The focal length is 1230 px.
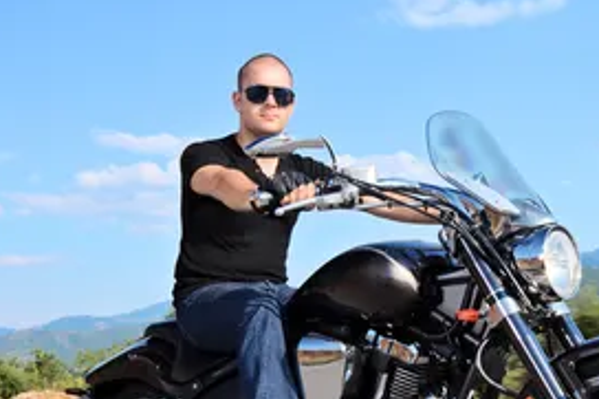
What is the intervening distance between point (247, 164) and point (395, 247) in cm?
100

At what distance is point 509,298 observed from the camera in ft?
13.0

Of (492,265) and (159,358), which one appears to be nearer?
(492,265)

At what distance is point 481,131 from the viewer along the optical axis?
4499 mm

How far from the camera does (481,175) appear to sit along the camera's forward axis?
4321 millimetres

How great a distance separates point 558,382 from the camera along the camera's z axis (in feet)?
12.5

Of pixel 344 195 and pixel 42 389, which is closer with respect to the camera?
pixel 344 195

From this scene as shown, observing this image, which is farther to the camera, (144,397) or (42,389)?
(42,389)

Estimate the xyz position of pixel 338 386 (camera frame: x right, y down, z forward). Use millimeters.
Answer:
(140, 684, 4482)

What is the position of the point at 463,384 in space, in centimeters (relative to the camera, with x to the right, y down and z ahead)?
(55, 62, 410)

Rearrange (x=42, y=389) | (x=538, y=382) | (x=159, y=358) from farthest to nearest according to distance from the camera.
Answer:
(x=42, y=389) → (x=159, y=358) → (x=538, y=382)

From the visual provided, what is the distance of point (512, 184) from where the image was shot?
4.33m

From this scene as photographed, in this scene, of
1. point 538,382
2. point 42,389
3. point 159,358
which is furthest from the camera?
point 42,389

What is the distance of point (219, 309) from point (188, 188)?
557mm

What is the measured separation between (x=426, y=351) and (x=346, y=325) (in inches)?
14.9

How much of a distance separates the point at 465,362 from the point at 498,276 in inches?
13.4

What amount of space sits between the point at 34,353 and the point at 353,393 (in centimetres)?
3543

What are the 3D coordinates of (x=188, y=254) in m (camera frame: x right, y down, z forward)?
(-0.46, 0.23, 5.22)

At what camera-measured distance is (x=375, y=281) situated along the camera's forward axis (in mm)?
4288

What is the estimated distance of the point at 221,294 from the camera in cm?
493

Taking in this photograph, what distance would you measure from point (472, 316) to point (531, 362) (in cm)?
38

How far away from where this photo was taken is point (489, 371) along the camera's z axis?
4057 millimetres

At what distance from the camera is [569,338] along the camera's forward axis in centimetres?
395
